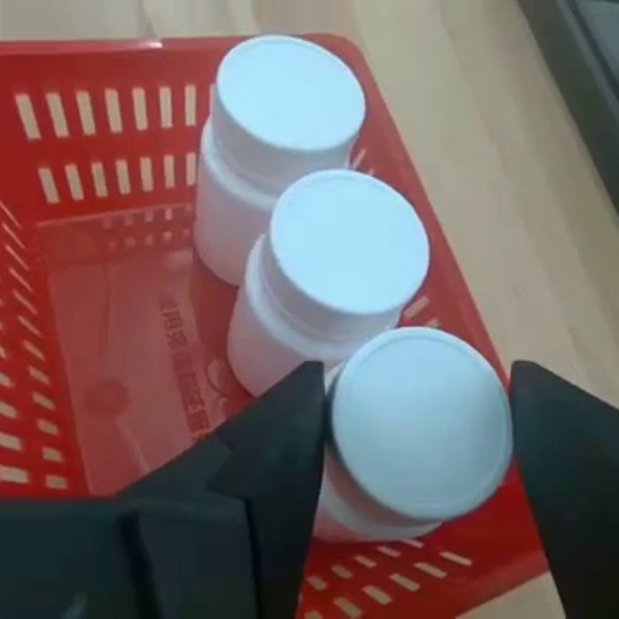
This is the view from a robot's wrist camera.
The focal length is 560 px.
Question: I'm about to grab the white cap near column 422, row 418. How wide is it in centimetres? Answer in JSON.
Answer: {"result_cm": 3.2}

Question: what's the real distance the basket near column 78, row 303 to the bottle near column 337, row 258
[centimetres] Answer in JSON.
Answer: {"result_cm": 9.4}

